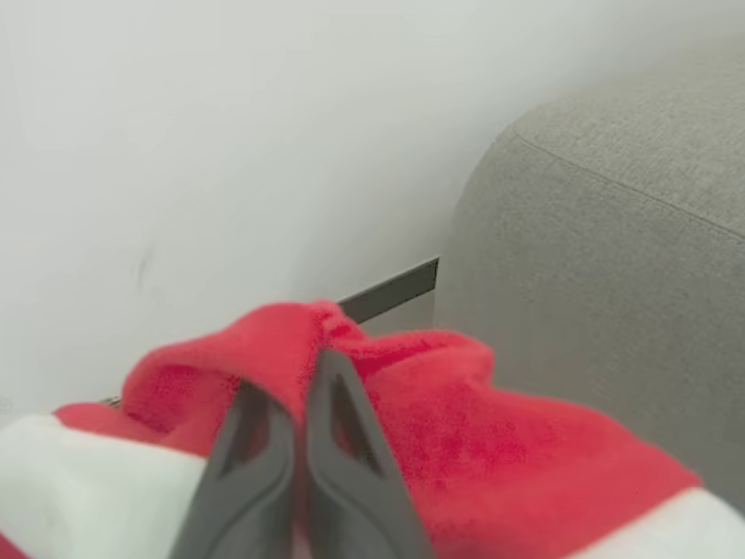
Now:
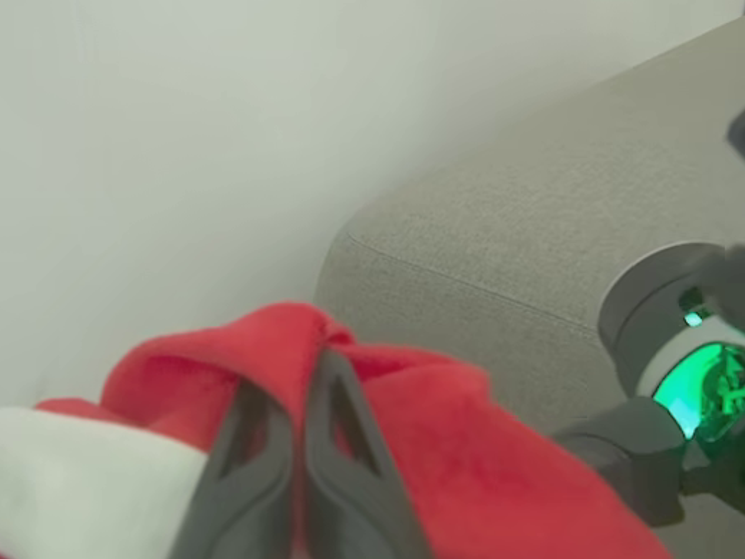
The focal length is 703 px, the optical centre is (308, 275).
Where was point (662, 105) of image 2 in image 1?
out of view
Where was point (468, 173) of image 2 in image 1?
[667, 83]
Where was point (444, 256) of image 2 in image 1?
[638, 169]
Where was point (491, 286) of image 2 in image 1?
[698, 210]
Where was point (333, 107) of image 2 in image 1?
out of view
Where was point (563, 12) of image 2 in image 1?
out of view
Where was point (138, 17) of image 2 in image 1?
out of view
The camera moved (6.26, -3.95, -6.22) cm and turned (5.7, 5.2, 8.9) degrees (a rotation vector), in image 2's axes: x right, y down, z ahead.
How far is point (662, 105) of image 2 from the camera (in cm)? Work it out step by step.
In image 1: out of view, so can't triangulate
Depth by eye ≈ 70.8 cm
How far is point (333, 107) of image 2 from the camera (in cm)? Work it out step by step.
In image 1: out of view, so can't triangulate
Depth by eye ≈ 84.6 cm
